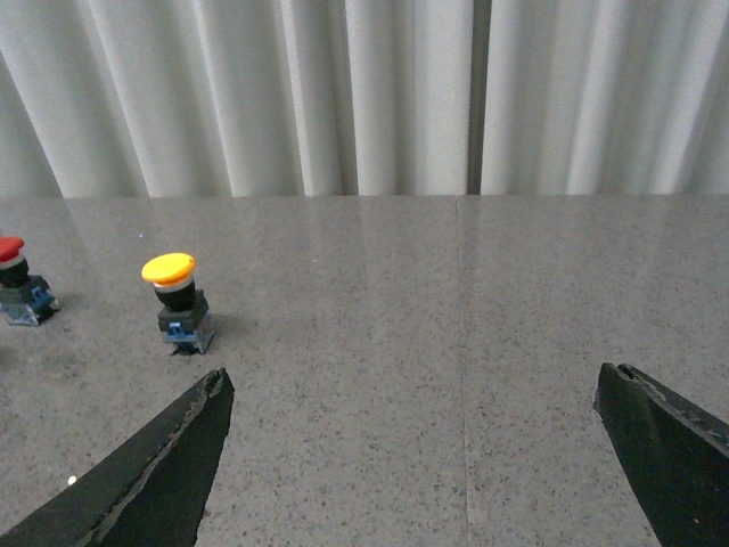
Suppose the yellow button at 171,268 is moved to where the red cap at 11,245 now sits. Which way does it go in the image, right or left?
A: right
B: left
B
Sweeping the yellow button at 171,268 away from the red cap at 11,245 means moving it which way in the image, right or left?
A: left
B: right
B
